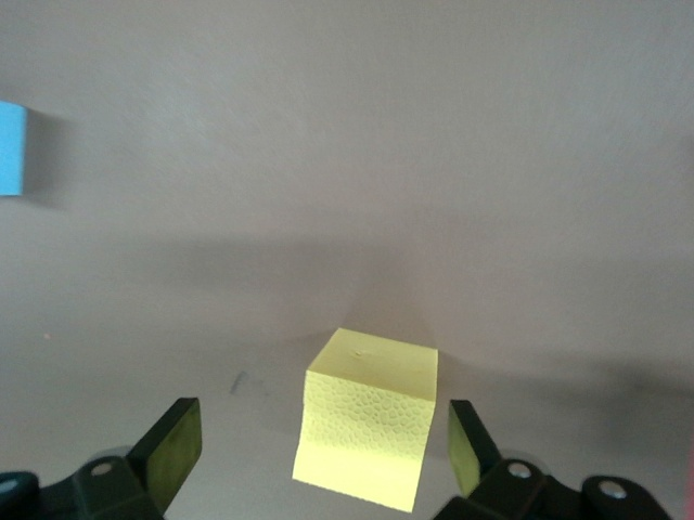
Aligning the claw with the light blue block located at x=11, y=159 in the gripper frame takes 21.2 cm to the left and 12.1 cm up.
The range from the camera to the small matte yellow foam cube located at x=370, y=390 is 18.0 cm.
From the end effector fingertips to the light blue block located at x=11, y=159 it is 27.2 cm.
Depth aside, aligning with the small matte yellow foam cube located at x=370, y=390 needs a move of 1.9 cm to the right and 0.7 cm up.
